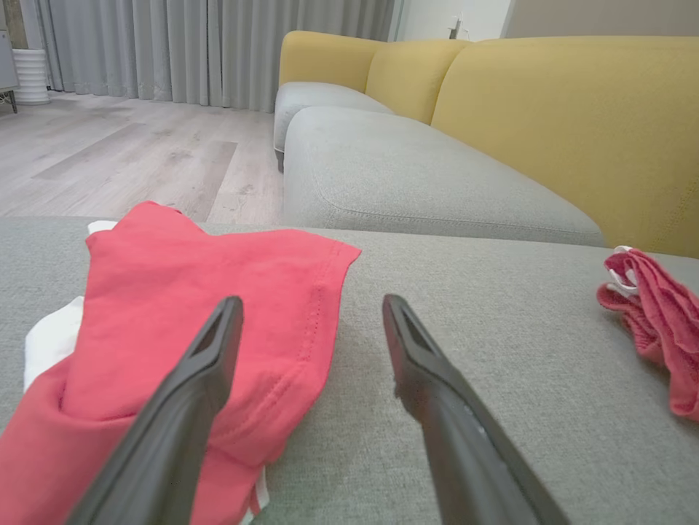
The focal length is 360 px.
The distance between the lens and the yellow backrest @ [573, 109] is 0.86m.
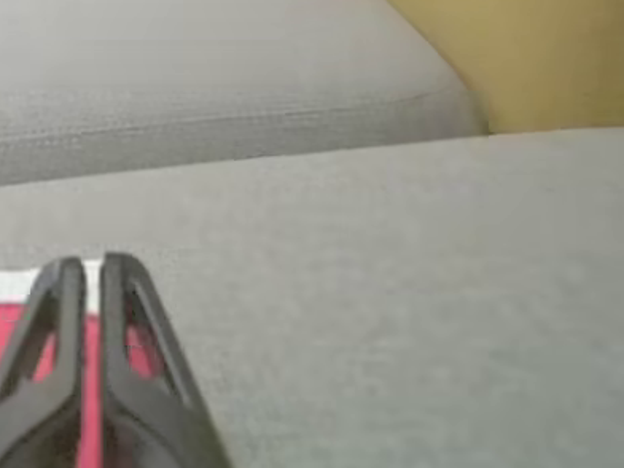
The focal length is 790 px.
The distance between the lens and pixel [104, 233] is 0.33m.
